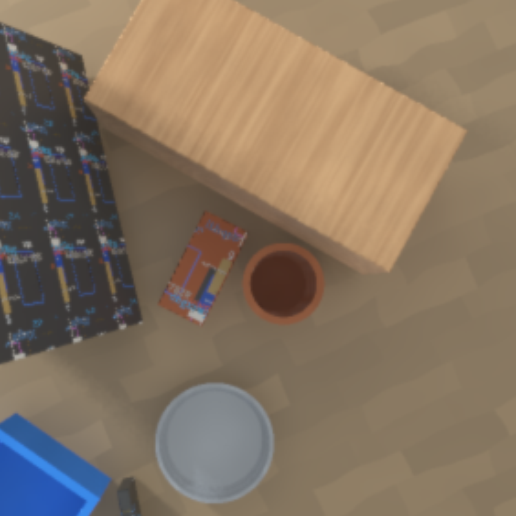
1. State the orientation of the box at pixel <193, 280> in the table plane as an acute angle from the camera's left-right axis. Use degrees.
around 64 degrees
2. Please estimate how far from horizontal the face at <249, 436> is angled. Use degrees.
around 0 degrees
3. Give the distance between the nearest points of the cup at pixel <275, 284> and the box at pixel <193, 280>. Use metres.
around 0.009 m
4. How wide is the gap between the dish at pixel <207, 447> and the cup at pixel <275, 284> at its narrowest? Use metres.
around 0.045 m
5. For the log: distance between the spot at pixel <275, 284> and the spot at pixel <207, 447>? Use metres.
around 0.107 m
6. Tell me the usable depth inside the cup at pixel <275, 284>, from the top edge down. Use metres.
around 0.044 m
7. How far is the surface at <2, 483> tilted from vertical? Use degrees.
around 90 degrees
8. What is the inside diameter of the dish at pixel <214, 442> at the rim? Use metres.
around 0.066 m
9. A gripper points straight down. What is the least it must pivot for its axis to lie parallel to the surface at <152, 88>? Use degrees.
around 90 degrees
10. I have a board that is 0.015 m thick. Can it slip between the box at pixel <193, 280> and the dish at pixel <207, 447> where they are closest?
yes
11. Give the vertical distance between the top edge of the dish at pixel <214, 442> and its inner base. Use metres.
around 0.012 m
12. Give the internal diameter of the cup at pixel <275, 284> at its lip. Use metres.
around 0.038 m
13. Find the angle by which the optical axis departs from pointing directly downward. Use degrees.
around 3 degrees
